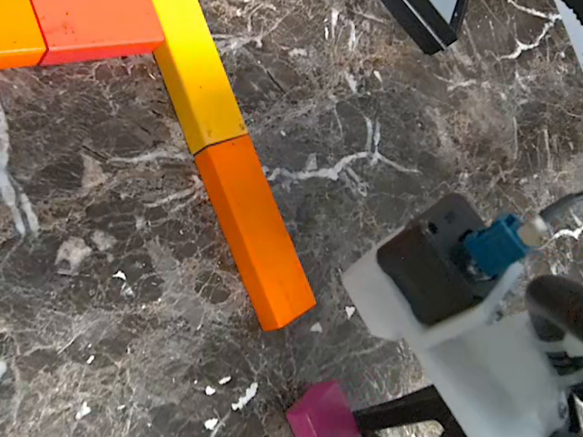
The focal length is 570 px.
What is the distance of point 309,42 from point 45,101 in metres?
0.18

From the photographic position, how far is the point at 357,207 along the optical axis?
357 mm

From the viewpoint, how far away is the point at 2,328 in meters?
0.20

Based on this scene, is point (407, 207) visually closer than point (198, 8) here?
No

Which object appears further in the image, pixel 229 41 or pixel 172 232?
pixel 229 41

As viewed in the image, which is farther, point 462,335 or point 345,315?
point 345,315

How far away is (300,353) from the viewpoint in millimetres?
299

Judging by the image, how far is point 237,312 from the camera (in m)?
0.28

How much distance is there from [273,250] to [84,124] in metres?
0.11

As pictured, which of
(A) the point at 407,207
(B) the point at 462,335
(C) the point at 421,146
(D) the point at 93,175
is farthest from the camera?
(C) the point at 421,146

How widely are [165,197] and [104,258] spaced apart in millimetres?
43

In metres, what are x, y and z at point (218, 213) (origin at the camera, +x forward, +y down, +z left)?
(0.282, -0.003, 0.038)

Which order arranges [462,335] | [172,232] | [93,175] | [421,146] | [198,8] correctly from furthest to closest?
[421,146], [198,8], [172,232], [93,175], [462,335]

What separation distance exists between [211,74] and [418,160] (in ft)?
0.60

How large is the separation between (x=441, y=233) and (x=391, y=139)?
21.1 cm

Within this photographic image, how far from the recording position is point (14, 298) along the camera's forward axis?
0.692 ft

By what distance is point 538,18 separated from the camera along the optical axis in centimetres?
61.8

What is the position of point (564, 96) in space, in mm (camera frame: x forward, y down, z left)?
(609, -117, -274)

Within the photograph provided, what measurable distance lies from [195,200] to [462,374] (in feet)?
0.47

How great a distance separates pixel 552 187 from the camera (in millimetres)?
537

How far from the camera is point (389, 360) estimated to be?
341 millimetres

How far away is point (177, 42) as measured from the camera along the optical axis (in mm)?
277

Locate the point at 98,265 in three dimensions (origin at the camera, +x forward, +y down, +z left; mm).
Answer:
(237, 19, 84)
